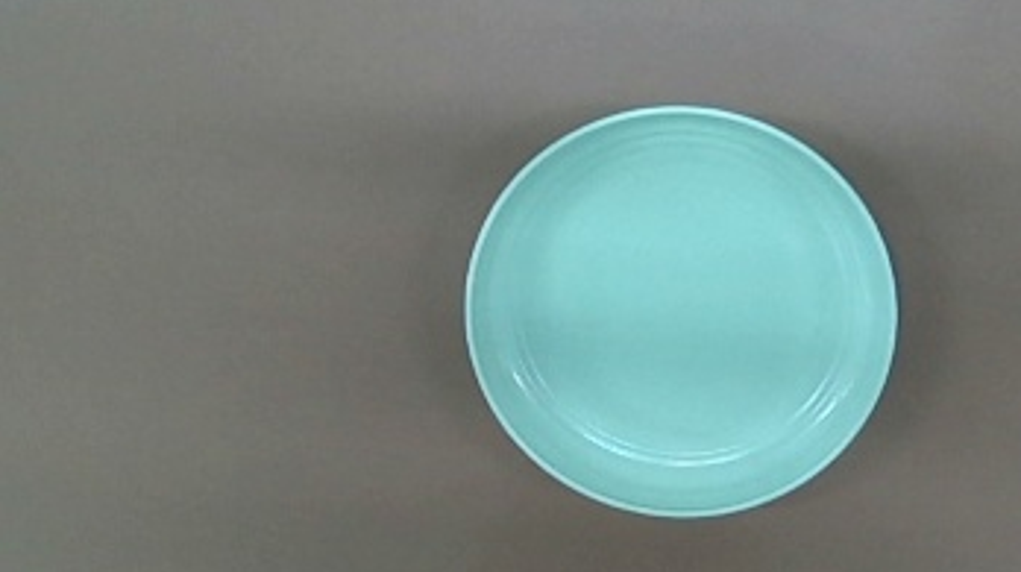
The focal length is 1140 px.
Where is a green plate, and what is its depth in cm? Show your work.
Pixel: (676, 286)
Endpoints: (467, 312), (896, 312)
Apparent span = 896 - 467 = 429 px
Physical span ~ 19.7 cm
Depth = focal length * physical span / apparent span = 1140 * 19.7 / 429 = 52.3 cm
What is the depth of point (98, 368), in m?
0.570
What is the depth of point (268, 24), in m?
0.526
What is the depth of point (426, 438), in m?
0.570
